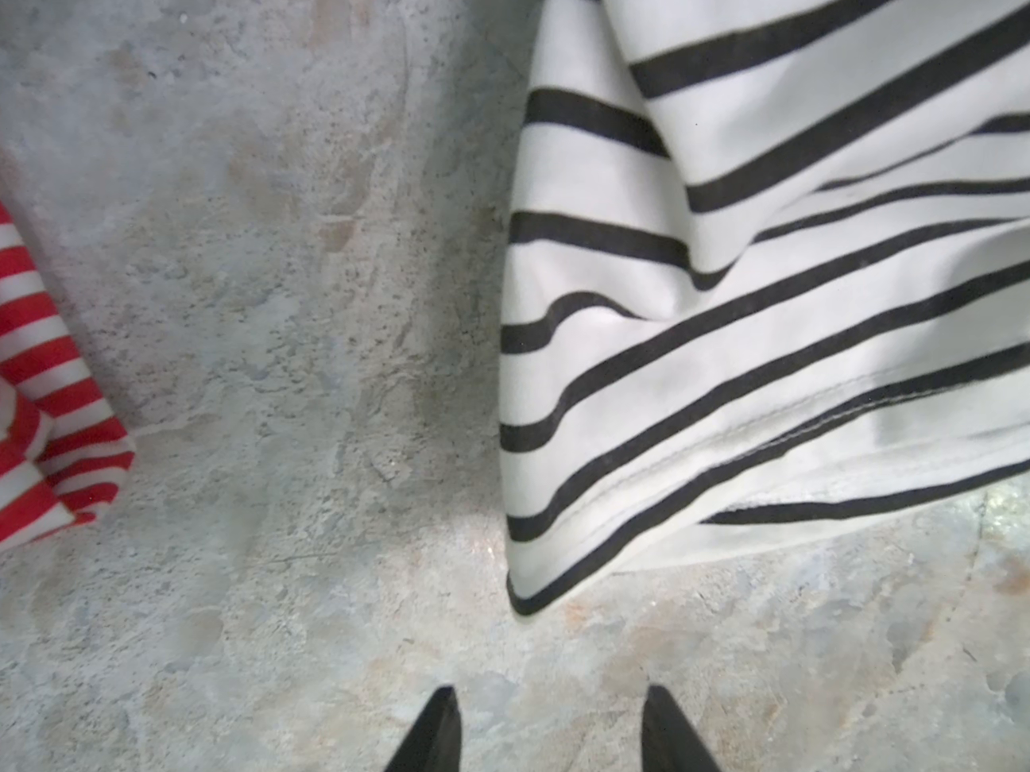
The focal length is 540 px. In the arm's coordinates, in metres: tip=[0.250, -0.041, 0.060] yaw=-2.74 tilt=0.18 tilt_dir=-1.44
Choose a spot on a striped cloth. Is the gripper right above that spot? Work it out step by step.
Striped cloth: pixel (917, 209)
Spot straight below the gripper: (537, 586)
Offset right in the picture ≈ 0.086 m
Offset up in the picture ≈ 0.081 m
Picture right, in the arm's axes = (cos(yaw), sin(yaw)) = (cos(-2.74), sin(-2.74)) = (-0.920, -0.391)
Picture up, in the arm's axes = (-sin(yaw), cos(yaw)) = (0.391, -0.920)
Move = offset right × picture right + offset up × picture up = 0.086 × (-0.920, -0.391) + 0.081 × (0.391, -0.920) = (-0.047, -0.108) m
Goal = tip + move = (0.250, -0.041) + (-0.047, -0.108) = (0.203, -0.149) m
Distance to move = √((-0.047)² + (-0.108)²) = 0.118 m
Lined up (within 0.02 m)? 0.118 ≥ 0.02, so no
